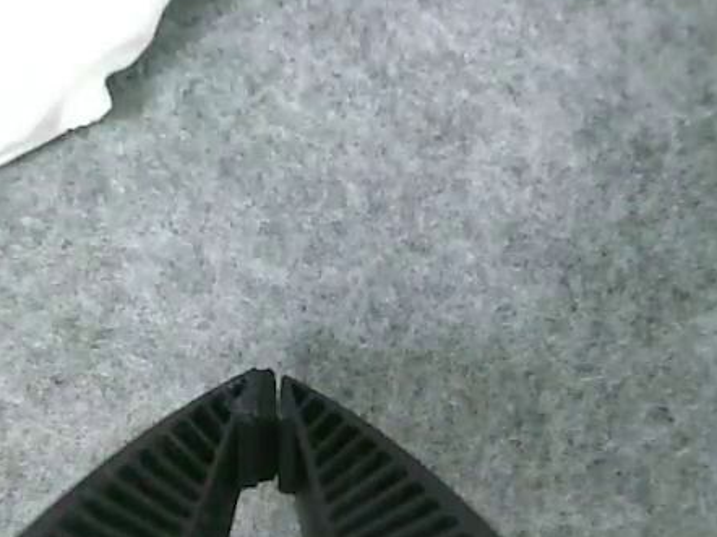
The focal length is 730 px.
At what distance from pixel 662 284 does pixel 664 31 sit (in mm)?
49

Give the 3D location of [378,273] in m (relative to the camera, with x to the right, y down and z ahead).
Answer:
(0.004, 0.001, 0.139)

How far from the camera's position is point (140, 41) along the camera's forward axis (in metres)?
0.129

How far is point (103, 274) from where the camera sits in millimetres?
137

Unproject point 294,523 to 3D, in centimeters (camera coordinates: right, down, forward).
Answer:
(-1.2, 4.7, 13.4)

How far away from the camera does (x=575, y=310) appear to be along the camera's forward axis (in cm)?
13.9

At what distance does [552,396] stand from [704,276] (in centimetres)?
3.7

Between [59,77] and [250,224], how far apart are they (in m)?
0.043

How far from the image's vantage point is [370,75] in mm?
143

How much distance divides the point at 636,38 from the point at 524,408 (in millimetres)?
75

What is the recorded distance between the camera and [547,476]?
5.35 inches

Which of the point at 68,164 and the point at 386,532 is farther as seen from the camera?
the point at 68,164

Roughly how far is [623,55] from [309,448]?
9.8 centimetres

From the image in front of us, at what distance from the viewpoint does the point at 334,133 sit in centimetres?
14.2

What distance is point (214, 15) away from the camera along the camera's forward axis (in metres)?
0.143

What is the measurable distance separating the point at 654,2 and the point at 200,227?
0.324 feet

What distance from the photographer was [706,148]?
0.143 metres

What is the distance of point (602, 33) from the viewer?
0.145m

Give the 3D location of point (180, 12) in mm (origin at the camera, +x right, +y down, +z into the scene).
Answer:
(-35, -51, 143)

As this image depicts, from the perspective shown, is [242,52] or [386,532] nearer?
[386,532]

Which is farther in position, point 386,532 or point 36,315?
point 36,315
